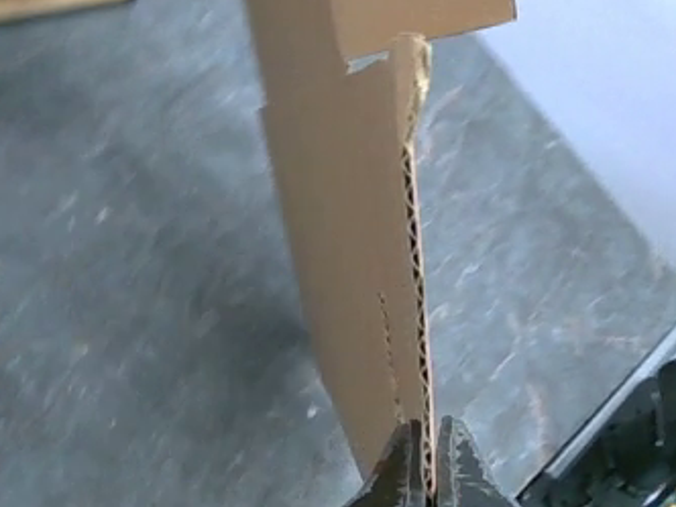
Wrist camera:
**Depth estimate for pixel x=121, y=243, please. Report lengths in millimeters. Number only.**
586

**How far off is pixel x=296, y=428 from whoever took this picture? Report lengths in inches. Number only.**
22.2

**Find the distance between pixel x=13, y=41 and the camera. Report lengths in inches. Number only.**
25.1

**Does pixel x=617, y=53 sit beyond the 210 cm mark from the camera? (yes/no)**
No

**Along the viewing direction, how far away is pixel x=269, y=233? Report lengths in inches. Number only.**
25.3

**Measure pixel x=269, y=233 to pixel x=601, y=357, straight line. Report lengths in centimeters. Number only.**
33.1

